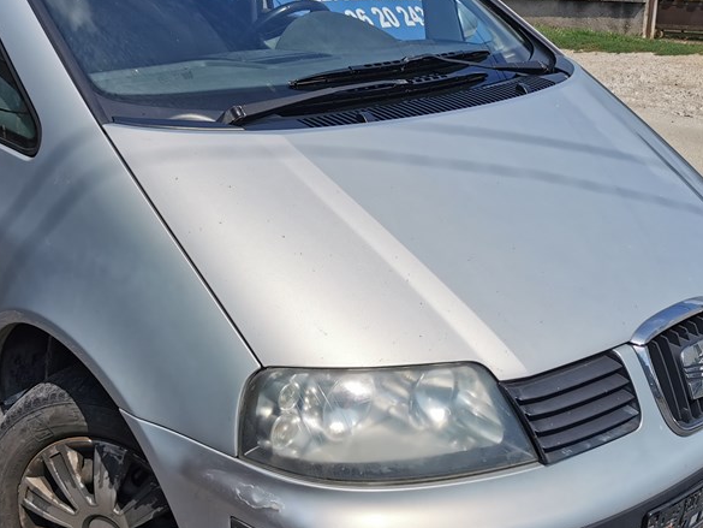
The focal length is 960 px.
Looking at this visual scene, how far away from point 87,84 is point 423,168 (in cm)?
79

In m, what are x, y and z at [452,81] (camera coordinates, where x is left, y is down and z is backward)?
(-0.28, -0.51, -2.67)

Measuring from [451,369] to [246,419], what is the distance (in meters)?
0.39

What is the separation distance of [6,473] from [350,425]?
37.3 inches

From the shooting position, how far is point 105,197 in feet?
6.58

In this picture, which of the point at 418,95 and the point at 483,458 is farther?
the point at 418,95

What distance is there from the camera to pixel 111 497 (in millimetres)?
2105

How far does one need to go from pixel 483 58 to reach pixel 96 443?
1.63 meters

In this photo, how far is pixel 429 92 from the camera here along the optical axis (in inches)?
102

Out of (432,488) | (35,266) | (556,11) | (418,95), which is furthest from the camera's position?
(556,11)

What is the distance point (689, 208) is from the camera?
8.13 feet

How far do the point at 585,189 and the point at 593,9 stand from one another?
10.9 m

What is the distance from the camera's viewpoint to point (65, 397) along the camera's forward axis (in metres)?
2.11

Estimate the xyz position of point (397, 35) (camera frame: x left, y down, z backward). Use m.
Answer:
(-0.14, -0.69, -2.90)

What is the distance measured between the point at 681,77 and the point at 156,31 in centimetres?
833

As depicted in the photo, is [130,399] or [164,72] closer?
[130,399]

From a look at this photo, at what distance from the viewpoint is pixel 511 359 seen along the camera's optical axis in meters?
1.86

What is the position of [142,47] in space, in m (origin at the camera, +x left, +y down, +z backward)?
(0.52, -0.53, -2.34)

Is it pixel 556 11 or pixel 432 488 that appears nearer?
pixel 432 488

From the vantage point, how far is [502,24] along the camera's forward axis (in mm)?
3231

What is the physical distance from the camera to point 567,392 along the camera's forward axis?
189 cm

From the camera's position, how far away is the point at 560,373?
1.90 metres

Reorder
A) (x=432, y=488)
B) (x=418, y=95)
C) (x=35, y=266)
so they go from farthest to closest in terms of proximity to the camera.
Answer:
(x=418, y=95), (x=35, y=266), (x=432, y=488)
